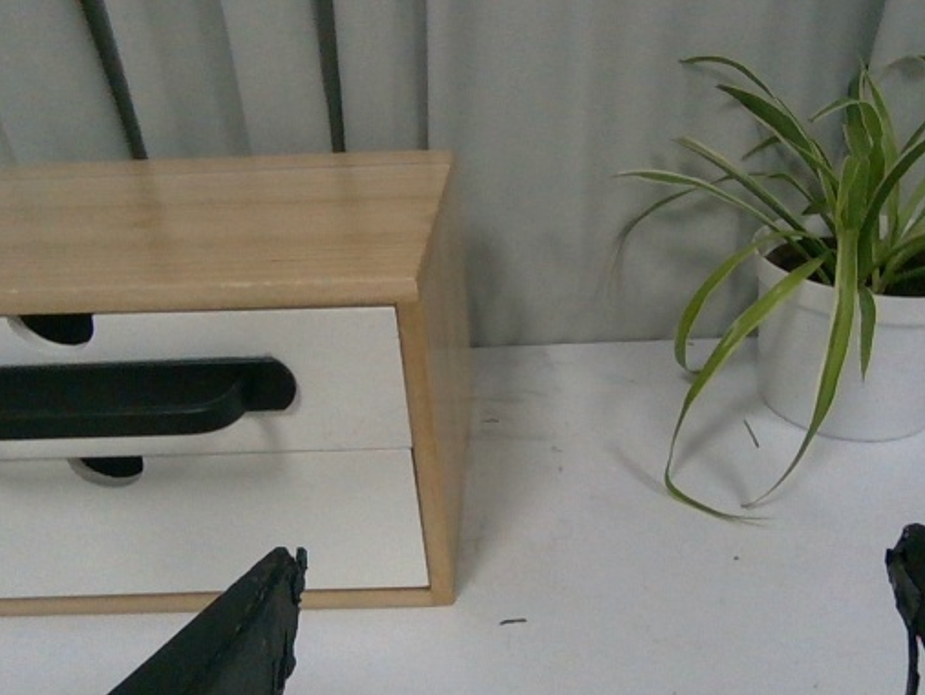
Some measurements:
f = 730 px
To line up with the handle near (154, 397), the gripper must shift left.
To be in line with the drawer near (17, 529), the fingertips should slide 284 millimetres left.
For the fingertips to be even with the drawer near (17, 529), the arm must advance 234 millimetres.
Moving straight along its axis, the tool tip reaches the level of the handle near (154, 397) after 210 millimetres.
